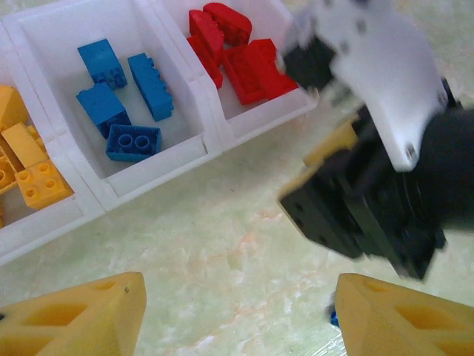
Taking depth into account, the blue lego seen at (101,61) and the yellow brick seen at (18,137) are 4 inches apart.
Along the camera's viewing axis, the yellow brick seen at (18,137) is 10 inches out.
